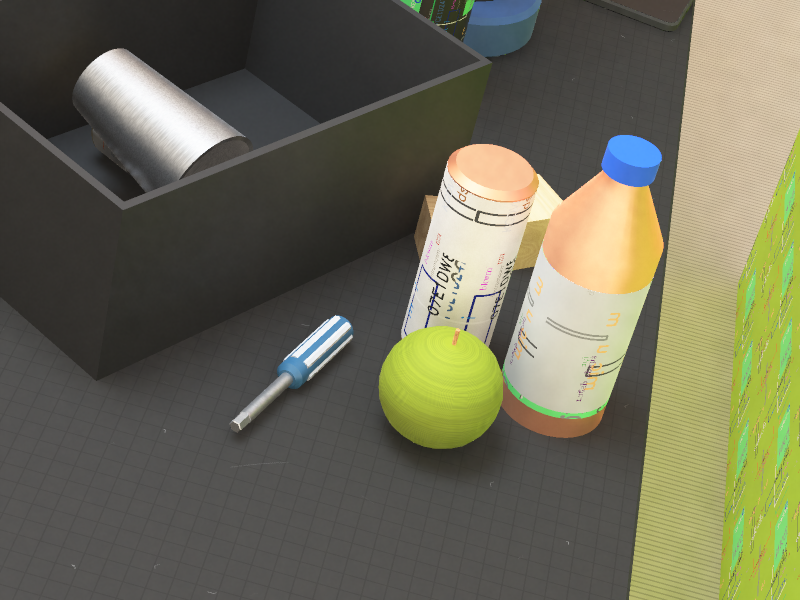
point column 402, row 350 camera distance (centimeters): 111.3
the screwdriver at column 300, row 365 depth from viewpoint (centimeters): 114.2
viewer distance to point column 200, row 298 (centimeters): 115.3
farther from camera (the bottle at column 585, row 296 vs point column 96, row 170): point column 96, row 170
